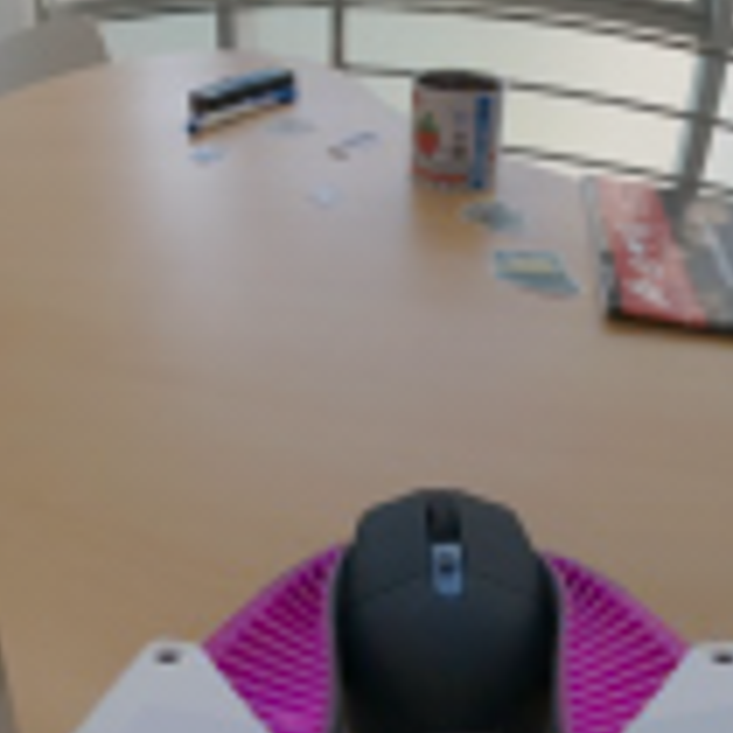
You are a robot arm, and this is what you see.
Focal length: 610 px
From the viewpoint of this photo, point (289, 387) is 30.3 centimetres away.
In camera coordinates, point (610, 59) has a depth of 147.4 centimetres.
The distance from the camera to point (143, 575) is 22.3 centimetres.
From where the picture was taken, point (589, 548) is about 22.5 centimetres away.
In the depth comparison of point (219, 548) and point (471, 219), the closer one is point (219, 548).
